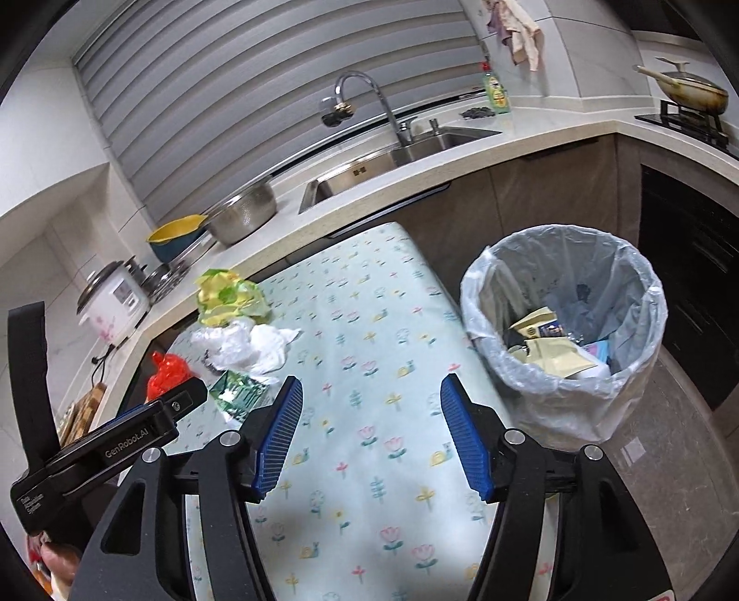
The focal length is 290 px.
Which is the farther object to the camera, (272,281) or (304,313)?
(272,281)

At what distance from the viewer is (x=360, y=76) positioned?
27.10 inches

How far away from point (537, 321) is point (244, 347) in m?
0.441

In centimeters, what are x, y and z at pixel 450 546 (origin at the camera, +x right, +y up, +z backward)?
(5.4, -16.2, -14.2)

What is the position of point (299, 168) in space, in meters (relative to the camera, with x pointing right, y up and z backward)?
(-0.283, 0.563, -1.009)

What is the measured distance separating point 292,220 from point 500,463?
2.203ft

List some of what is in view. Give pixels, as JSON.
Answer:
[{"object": "bin", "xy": [566, 324]}]

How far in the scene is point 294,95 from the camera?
84.2 cm

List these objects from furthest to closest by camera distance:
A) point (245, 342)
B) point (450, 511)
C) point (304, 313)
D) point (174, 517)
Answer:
point (304, 313)
point (245, 342)
point (450, 511)
point (174, 517)

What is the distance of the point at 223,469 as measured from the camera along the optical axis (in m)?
0.060

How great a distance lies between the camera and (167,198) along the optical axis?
96.6cm

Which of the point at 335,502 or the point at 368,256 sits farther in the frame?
the point at 368,256

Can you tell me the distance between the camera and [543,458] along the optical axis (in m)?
0.061

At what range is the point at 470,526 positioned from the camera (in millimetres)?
147

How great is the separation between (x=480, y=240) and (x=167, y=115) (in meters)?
1.286

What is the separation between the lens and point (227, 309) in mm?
458

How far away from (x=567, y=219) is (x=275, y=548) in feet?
3.058

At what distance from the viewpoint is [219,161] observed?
0.940 m
